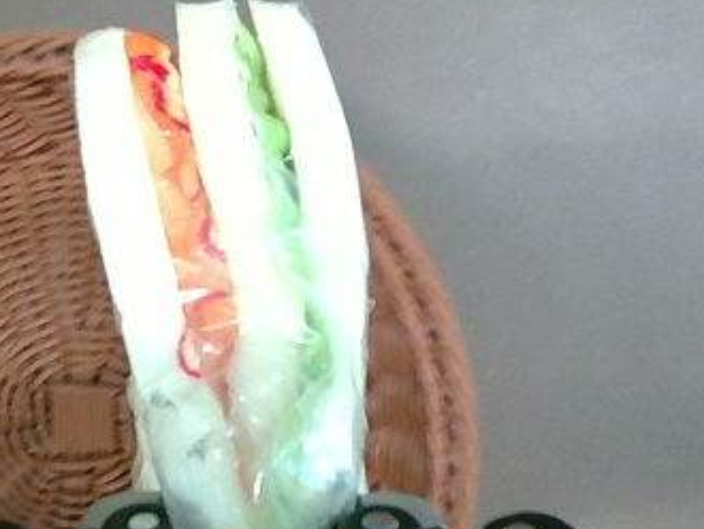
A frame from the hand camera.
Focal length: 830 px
Query: Under 21 in from the camera, the spot at (84, 321)? (Y/N)
Result: Y
Query: Can you tell how far the sandwich @ (227, 310) is from the camera? Use a full sentence.
Result: Looking through the camera, the sandwich @ (227, 310) is about 5.4 in away.
Query: Can you measure the spot at (572, 133) to the spot at (574, 348)? Use a full sentence.
Result: Taking depth into account, the spot at (572, 133) and the spot at (574, 348) are 3.5 in apart.
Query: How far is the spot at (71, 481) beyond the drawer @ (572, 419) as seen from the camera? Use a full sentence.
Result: This photo doesn't show any drawer.
